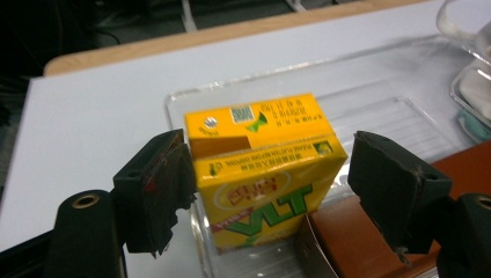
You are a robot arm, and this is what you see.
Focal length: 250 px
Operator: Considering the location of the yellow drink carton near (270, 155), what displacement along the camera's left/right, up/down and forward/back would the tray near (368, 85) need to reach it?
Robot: 13.9 cm left; 7.2 cm down; 20.1 cm back.
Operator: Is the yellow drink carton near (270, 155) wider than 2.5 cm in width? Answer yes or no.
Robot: Yes.
